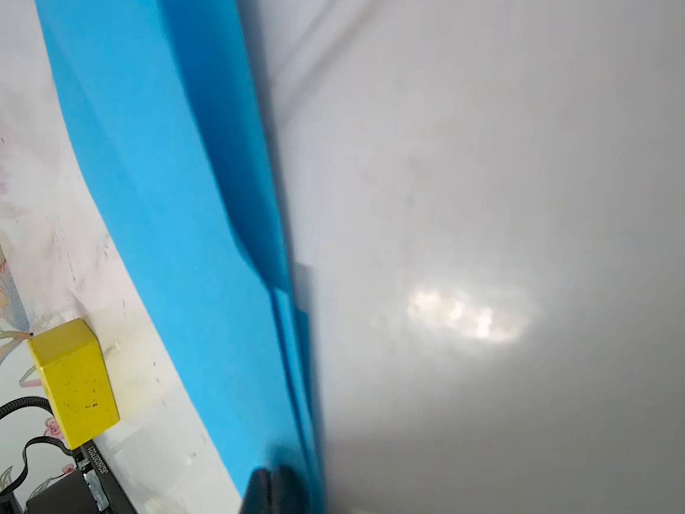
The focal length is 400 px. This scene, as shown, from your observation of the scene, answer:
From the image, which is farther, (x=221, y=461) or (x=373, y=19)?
(x=221, y=461)

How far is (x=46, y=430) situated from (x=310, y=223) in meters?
0.760

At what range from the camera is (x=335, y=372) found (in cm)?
7.0

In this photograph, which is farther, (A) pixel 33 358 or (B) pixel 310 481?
(A) pixel 33 358

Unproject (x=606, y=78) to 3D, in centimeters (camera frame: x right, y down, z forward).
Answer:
(2.0, -1.3, 3.6)

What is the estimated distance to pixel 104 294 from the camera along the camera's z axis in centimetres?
15.7

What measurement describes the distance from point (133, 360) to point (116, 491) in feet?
0.814

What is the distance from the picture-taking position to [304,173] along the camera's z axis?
5.8 centimetres

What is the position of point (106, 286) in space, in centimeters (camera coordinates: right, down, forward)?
(-10.0, 1.2, 15.2)

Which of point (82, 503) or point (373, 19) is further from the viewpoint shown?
point (82, 503)

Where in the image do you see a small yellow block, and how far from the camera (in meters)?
(75,382), 0.191 meters

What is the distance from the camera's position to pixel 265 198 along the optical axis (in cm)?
6.1

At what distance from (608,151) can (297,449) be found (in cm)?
7.0

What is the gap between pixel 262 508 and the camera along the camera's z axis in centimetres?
7.5

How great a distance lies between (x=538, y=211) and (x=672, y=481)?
0.086ft

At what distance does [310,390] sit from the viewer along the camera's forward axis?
0.075 metres

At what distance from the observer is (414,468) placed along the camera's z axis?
0.065 meters

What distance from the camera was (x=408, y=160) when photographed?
0.157 ft
